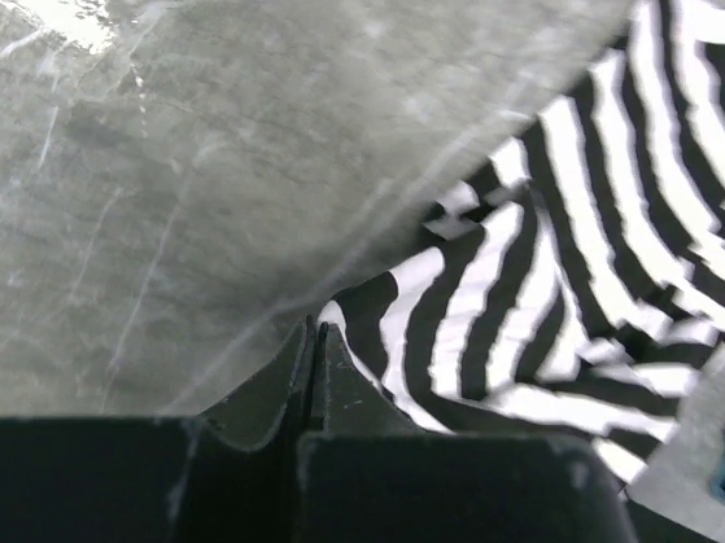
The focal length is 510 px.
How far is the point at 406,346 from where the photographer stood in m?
0.263

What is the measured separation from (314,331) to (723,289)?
1.310ft

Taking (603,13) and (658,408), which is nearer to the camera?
(603,13)

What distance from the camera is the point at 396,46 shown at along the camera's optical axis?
21.5 centimetres

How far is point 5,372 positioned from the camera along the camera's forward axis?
0.173 metres

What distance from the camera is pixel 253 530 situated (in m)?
0.057

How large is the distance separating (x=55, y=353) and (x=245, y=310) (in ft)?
0.240

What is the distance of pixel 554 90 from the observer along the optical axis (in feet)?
0.888

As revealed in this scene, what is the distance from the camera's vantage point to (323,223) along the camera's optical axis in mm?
222

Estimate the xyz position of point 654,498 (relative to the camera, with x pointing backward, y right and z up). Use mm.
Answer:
(-508, 288, -224)

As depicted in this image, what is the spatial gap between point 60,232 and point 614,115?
0.963 ft

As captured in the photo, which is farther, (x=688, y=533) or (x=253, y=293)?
(x=688, y=533)

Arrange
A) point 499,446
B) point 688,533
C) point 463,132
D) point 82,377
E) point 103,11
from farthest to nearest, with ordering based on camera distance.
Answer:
point 688,533 → point 463,132 → point 82,377 → point 103,11 → point 499,446

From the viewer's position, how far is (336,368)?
0.341 feet

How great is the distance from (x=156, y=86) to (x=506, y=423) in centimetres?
26.6

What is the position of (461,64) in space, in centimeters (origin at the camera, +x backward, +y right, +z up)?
(-23.5, 4.5, 9.5)

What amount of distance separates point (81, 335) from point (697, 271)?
1.356 feet

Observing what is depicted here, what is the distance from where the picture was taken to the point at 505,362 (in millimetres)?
309

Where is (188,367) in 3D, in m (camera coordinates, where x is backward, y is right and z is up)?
(-0.209, -0.073, -0.040)

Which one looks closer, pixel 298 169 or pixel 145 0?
pixel 145 0

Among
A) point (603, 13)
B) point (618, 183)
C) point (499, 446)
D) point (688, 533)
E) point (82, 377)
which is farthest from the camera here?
point (688, 533)

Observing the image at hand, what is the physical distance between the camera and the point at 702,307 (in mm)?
393

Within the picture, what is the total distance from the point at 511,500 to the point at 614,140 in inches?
12.74
